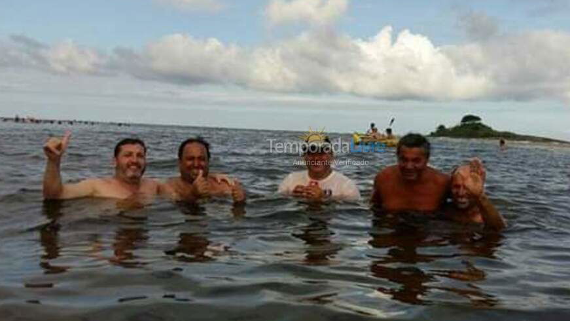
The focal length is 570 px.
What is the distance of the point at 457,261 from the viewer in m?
5.52

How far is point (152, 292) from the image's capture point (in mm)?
4236

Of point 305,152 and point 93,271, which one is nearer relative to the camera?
point 93,271

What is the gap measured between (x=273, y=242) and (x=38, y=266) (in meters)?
2.33

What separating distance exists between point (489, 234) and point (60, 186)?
19.2 ft

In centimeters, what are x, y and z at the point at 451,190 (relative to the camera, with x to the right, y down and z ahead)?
(241, 43, 810)

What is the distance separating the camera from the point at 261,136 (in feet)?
215

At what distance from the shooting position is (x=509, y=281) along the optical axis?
480 centimetres

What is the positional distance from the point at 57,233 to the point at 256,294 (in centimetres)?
309

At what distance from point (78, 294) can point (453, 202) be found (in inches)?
223

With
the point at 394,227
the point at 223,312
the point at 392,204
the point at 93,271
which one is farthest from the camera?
the point at 392,204

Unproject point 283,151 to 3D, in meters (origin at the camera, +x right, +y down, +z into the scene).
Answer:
(-0.05, -0.50, 31.16)

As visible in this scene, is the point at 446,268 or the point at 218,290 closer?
the point at 218,290

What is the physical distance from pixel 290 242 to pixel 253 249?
1.89ft

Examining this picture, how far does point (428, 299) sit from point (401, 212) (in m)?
4.26

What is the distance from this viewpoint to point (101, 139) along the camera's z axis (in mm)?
34209

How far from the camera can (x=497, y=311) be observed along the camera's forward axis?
3.94 m

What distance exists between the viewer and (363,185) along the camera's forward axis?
13.4 meters

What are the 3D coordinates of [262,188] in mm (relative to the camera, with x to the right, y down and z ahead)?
(-459, 572, 11756)

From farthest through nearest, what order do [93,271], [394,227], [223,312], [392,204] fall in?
[392,204] > [394,227] > [93,271] > [223,312]

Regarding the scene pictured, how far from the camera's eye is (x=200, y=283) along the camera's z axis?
14.7 feet

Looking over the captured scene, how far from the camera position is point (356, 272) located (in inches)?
196

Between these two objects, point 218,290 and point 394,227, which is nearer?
point 218,290
